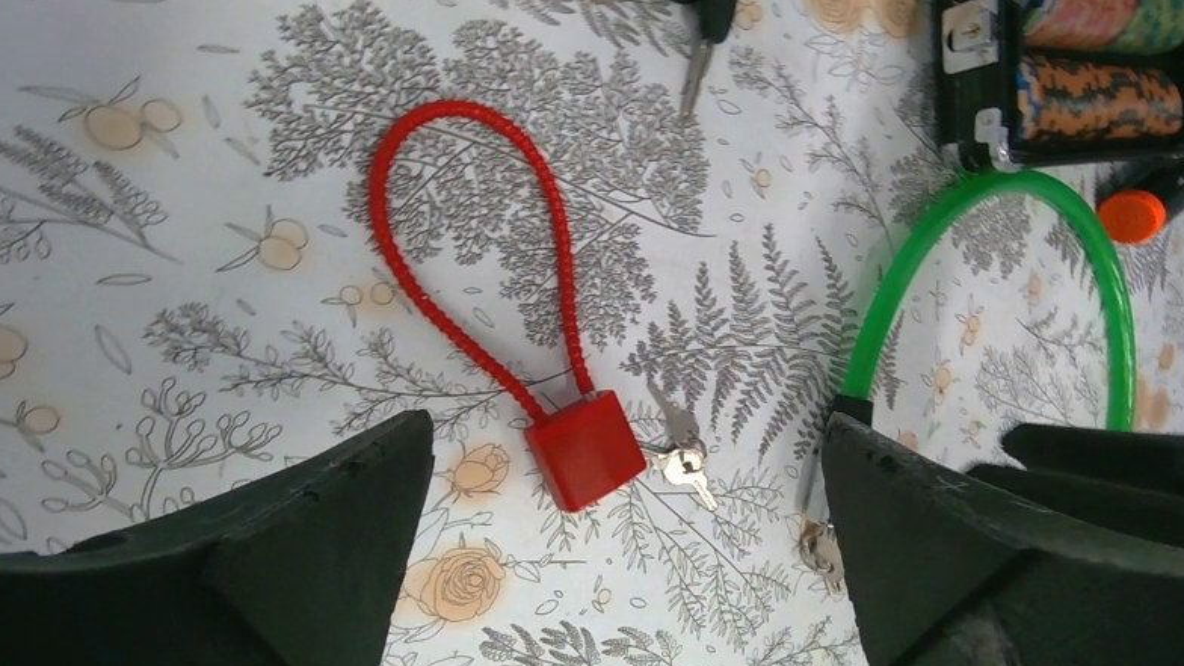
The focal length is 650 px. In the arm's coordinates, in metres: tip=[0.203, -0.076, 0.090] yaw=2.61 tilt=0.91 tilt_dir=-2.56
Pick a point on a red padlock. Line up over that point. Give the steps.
Red padlock: at (588, 452)
Where the gripper would land: (511, 380)
Gap right in the image: about 0.022 m
Gap up in the image: about -0.024 m
Image right, in the arm's axes = (cos(yaw), sin(yaw)) = (cos(2.61), sin(2.61)) = (-0.862, 0.507)
Image up, in the arm's axes = (-sin(yaw), cos(yaw)) = (-0.507, -0.862)
Move = gap right * image right + gap up * image up = 0.022 * (-0.862, 0.507) + (-0.024) * (-0.507, -0.862) = (-0.007, 0.032) m
Goal = tip + move = (0.203, -0.076) + (-0.007, 0.032) = (0.196, -0.044) m
Distance to move = sqrt((-0.007)^2 + 0.032^2) = 0.033 m
Lined up before the move (within 0.02 m)? 0.033 >= 0.02, so no
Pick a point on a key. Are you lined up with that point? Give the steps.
Key: at (683, 464)
Where the gripper would land: (511, 380)
Gap right in the image: about 0.073 m
Gap up in the image: about -0.039 m
Image right, in the arm's axes = (cos(yaw), sin(yaw)) = (cos(2.61), sin(2.61)) = (-0.862, 0.507)
Image up, in the arm's axes = (-sin(yaw), cos(yaw)) = (-0.507, -0.862)
Move = gap right * image right + gap up * image up = 0.073 * (-0.862, 0.507) + (-0.039) * (-0.507, -0.862) = (-0.043, 0.071) m
Goal = tip + move = (0.203, -0.076) + (-0.043, 0.071) = (0.160, -0.005) m
Distance to move = sqrt((-0.043)^2 + 0.071^2) = 0.083 m
Lined up (within 0.02 m)? 0.083 >= 0.02, so no
